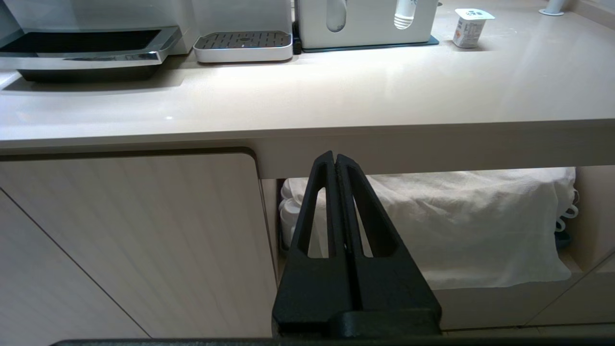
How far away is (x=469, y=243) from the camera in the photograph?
79.9cm

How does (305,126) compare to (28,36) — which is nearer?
(305,126)

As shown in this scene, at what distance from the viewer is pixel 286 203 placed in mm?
763

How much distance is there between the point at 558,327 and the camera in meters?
1.069

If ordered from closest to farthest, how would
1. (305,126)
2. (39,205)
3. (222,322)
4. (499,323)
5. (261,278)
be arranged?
(305,126) < (39,205) < (261,278) < (222,322) < (499,323)

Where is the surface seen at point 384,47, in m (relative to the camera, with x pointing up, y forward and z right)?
(0.272, 0.654, 0.161)

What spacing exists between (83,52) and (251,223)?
0.403 m

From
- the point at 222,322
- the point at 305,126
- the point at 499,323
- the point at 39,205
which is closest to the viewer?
the point at 305,126

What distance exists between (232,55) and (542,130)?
21.04 inches

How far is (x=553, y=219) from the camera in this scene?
30.25 inches

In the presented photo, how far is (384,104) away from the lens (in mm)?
488

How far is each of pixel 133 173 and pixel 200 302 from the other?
453 mm

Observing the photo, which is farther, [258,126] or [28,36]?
[28,36]

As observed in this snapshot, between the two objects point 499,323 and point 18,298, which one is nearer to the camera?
point 18,298

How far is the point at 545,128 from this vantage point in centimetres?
46.2

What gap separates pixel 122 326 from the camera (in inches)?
34.68

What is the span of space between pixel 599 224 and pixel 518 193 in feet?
0.731

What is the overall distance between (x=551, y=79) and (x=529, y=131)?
0.167 meters

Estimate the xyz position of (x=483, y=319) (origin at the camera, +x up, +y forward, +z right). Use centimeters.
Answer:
(-47.1, 101.9, 58.0)

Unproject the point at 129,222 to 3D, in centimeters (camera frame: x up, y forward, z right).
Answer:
(-8.2, 56.1, -32.1)

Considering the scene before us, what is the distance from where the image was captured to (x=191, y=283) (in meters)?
0.722

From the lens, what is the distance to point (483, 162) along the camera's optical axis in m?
0.506

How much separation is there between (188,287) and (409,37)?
750mm
